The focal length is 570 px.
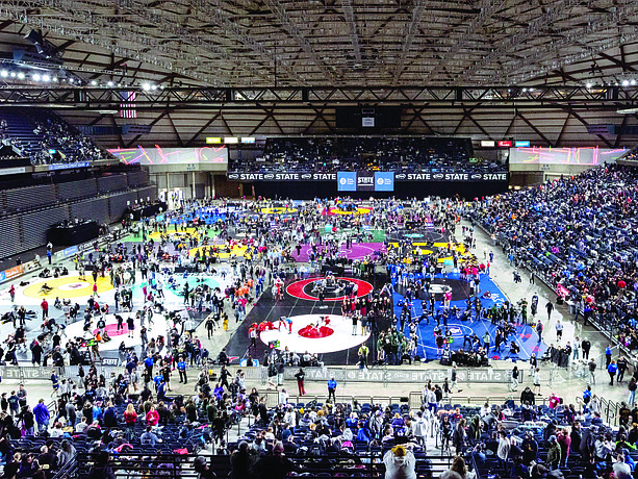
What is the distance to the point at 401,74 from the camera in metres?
46.8

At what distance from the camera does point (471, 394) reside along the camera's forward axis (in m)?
20.9

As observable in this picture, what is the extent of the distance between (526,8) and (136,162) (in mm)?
61991

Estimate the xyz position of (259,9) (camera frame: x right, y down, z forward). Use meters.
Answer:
(-2.81, -10.86, 27.14)

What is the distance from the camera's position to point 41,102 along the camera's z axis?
38.3 m

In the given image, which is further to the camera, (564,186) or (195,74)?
(564,186)

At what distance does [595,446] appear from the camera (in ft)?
40.2

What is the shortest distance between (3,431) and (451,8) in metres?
23.2

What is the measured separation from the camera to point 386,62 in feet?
132

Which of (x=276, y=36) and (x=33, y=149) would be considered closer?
(x=276, y=36)

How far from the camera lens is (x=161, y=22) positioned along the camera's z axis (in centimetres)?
2718

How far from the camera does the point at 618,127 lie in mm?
71889

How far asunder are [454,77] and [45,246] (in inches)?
1423

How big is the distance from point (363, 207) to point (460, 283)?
115ft

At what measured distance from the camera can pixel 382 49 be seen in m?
35.3

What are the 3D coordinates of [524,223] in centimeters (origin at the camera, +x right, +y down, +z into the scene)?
(1772, -139, 4942)

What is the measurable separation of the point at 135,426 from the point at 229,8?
19.8 m

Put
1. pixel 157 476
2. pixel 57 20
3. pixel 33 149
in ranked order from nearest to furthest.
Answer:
pixel 157 476, pixel 57 20, pixel 33 149

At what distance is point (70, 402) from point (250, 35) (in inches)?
851

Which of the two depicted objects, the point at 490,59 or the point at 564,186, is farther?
the point at 564,186

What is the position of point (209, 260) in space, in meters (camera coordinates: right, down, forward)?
(-7.88, 1.54, 41.38)

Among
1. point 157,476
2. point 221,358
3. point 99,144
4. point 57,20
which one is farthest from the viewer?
point 99,144

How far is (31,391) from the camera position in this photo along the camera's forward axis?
2124 cm
